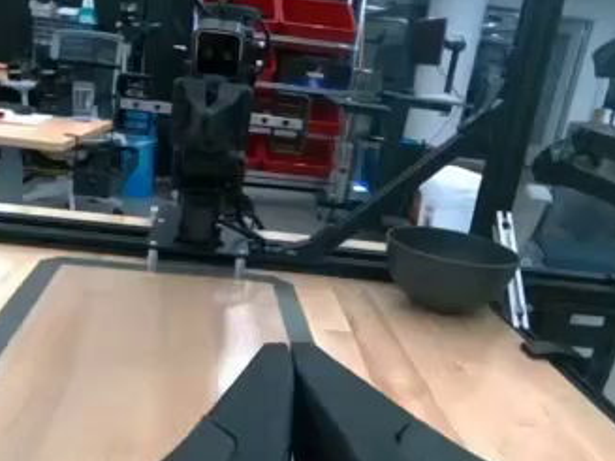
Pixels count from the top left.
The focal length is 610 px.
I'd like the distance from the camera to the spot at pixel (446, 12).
4227 millimeters
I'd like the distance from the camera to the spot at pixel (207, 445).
67 millimeters
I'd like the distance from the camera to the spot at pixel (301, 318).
653 millimeters
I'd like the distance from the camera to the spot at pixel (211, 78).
588 millimeters
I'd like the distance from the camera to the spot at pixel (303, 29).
3974 millimeters
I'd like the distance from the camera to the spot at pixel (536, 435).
500 millimeters
